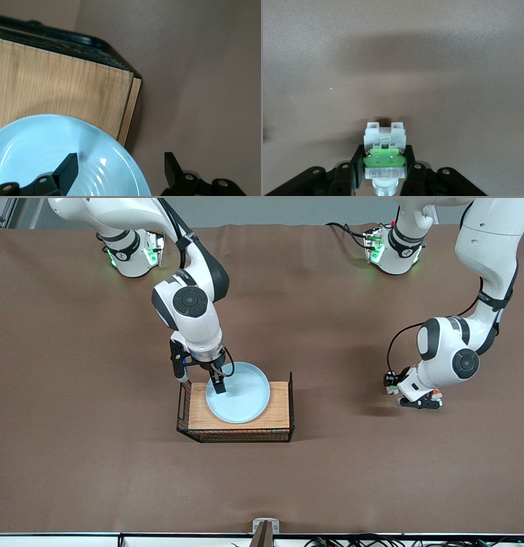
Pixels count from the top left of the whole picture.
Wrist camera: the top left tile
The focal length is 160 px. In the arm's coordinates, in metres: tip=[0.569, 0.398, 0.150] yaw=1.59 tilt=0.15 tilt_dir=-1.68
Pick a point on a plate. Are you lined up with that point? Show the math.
Plate: pixel (48, 138)
Where the gripper would land: (121, 156)
Offset right in the image: about -0.068 m
Offset up in the image: about 0.022 m
Image right, in the arm's axes = (cos(yaw), sin(yaw)) = (cos(1.59), sin(1.59)) = (-0.019, 1.000)
Image up, in the arm's axes = (-sin(yaw), cos(yaw)) = (-1.000, -0.019)
Move = offset right * image right + offset up * image up = -0.068 * (-0.019, 1.000) + 0.022 * (-1.000, -0.019) = (-0.021, -0.068) m
Target = tip + move = (0.569, 0.398) + (-0.021, -0.068) = (0.548, 0.330) m
Length of the move = sqrt((-0.021)^2 + (-0.068)^2) = 0.071 m
Lined up (within 0.02 m)? 0.071 >= 0.02, so no
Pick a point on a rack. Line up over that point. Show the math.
Rack: pixel (61, 81)
Where the gripper would land: (121, 156)
Offset right in the image: about -0.056 m
Offset up in the image: about 0.078 m
Image right, in the arm's axes = (cos(yaw), sin(yaw)) = (cos(1.59), sin(1.59)) = (-0.019, 1.000)
Image up, in the arm's axes = (-sin(yaw), cos(yaw)) = (-1.000, -0.019)
Move = offset right * image right + offset up * image up = -0.056 * (-0.019, 1.000) + 0.078 * (-1.000, -0.019) = (-0.077, -0.057) m
Target = tip + move = (0.569, 0.398) + (-0.077, -0.057) = (0.492, 0.341) m
Length of the move = sqrt((-0.077)^2 + (-0.057)^2) = 0.096 m
Lined up before moving (within 0.02 m)? 0.096 >= 0.02, so no
